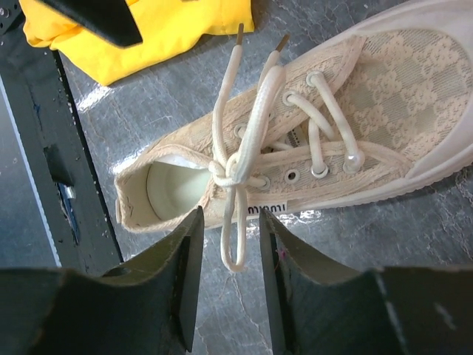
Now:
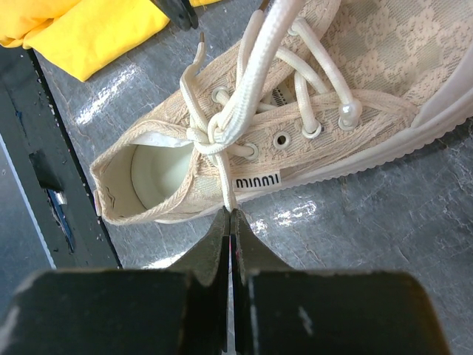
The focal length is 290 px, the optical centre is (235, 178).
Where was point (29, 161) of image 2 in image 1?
[43, 155]
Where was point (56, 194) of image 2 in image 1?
[66, 188]
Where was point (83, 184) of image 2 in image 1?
[94, 182]
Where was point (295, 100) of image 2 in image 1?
[307, 144]
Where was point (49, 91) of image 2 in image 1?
[69, 90]
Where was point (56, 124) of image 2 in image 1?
[73, 122]
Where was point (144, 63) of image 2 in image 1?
[166, 78]
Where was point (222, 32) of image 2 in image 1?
[243, 60]
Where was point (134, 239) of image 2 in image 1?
[139, 240]
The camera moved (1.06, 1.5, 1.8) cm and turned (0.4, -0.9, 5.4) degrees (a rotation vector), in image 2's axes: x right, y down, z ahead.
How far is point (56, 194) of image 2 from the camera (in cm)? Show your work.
Same point in image 1: (66, 188)
Lens distortion: small
Corrected for the turn = (66, 188) rotated by (-0.4, 0.9, -5.4) degrees = (74, 205)
Parallax in x = 74 − 56 = 18 px
Pixels from centre = 74 − 235 = -161 px
Depth = (focal length × move right − pixels from centre × move ahead) ÷ parallax = (290 × 1.06 − (-161) × 1.8) ÷ 18 = (307.4 − (-289.8)) ÷ 18 = 597.2 ÷ 18 = 33.2 cm
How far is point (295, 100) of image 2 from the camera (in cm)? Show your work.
Same point in image 1: (307, 144)
Lens distortion: small
Corrected for the turn = (307, 144) rotated by (-0.4, 0.9, -5.4) degrees = (308, 139)
Parallax in y = 139 − 100 = 39 px
Pixels from centre = 139 − 178 = -39 px
Depth = (focal length × move down − pixels from centre × move ahead) ÷ parallax = (290 × 1.5 − (-39) × 1.8) ÷ 39 = (435 − (-70.2)) ÷ 39 = 505.2 ÷ 39 = 13.0 cm
